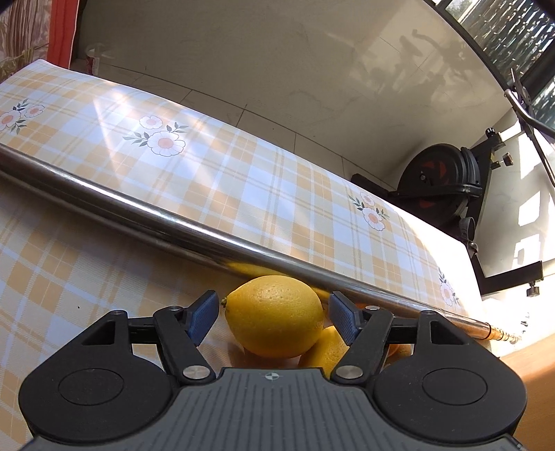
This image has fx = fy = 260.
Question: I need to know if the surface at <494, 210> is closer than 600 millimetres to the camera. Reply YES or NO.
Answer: NO.

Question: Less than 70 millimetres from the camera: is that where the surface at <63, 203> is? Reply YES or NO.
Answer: NO.

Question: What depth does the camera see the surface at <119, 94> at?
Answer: 245 millimetres.

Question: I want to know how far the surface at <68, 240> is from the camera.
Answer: 143 millimetres.

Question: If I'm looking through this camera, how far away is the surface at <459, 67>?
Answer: 839 millimetres.

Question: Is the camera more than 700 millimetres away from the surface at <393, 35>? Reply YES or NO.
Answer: YES.

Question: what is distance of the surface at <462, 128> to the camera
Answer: 1091 millimetres.

